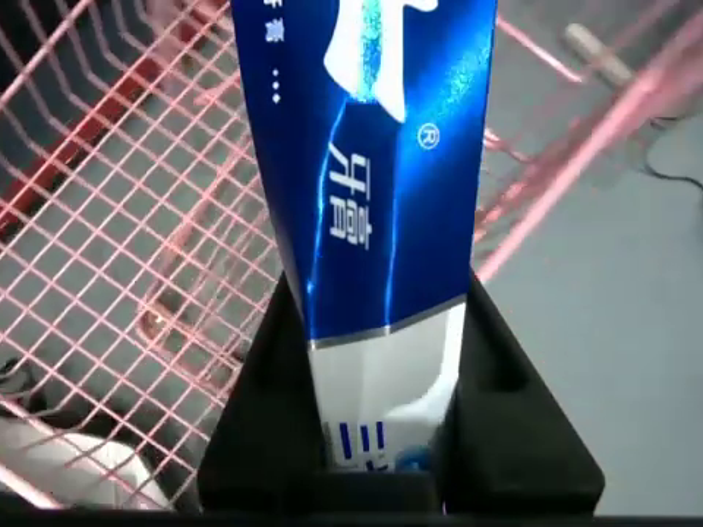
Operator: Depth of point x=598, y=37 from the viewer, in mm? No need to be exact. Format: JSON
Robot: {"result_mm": 1174}
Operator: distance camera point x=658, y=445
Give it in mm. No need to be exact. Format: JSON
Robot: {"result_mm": 1047}
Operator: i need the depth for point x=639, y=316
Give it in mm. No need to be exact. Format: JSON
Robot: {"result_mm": 1080}
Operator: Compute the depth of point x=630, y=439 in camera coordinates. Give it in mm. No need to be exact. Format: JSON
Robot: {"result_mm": 1038}
